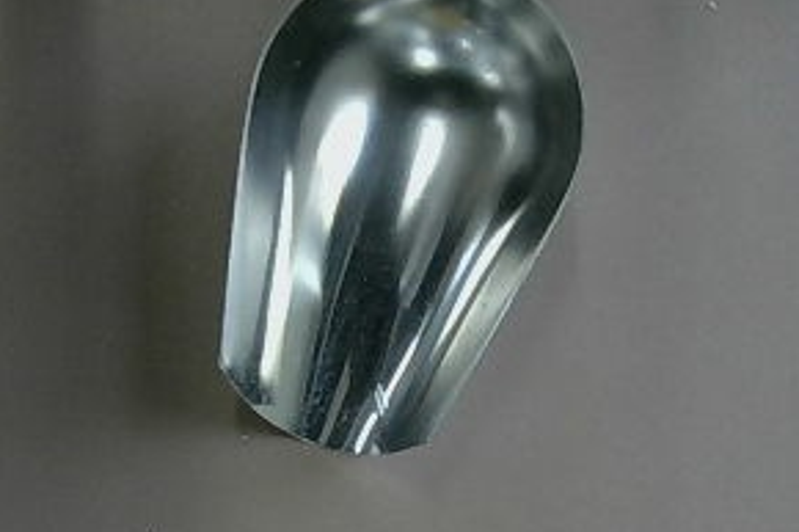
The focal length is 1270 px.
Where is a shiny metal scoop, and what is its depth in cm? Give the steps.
Pixel: (392, 230)
Edge pixels: (251, 87), (579, 131)
Span in the image = sqrt((579 - 251)^2 + (131 - 87)^2) = 331 px
Real span ≈ 9.5 cm
Distance from the camera = focal length * real span / span in the image = 1270 * 9.5 / 331 = 36.5 cm
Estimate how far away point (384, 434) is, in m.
0.384
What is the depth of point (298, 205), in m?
0.374
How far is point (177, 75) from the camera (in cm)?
40.5
